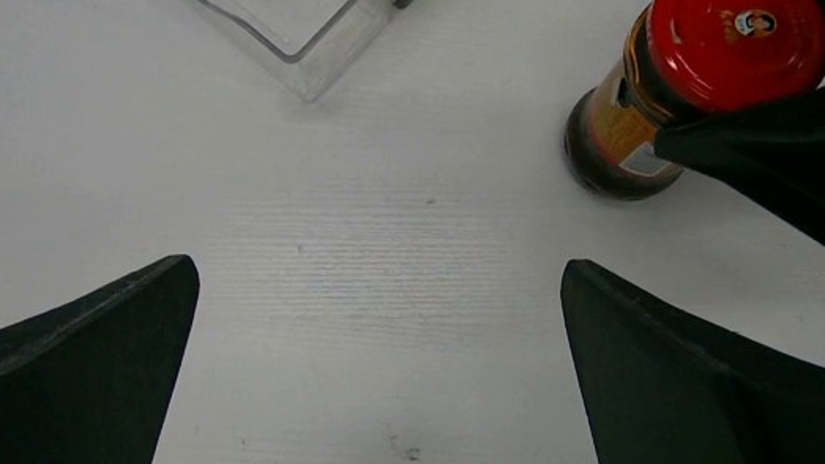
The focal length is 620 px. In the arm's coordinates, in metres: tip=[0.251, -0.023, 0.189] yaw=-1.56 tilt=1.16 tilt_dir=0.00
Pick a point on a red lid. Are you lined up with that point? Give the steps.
Red lid: pixel (735, 29)
Spot straight below the gripper: (381, 326)
Gap right in the picture ≈ 0.124 m
Gap up in the picture ≈ 0.094 m
Picture right, in the arm's axes = (cos(yaw), sin(yaw)) = (cos(-1.56), sin(-1.56)) = (0.011, -1.000)
Picture up, in the arm's axes = (-sin(yaw), cos(yaw)) = (1.000, 0.011)
Move = gap right · picture right + gap up · picture up = 0.124 · (0.011, -1.000) + 0.094 · (1.000, 0.011) = (0.095, -0.123) m
Target = tip + move = (0.251, -0.023) + (0.095, -0.123) = (0.346, -0.146) m
Length of the move = √(0.095² + (-0.123)²) = 0.155 m
Lined up (within 0.02 m)? 0.155 ≥ 0.02, so no
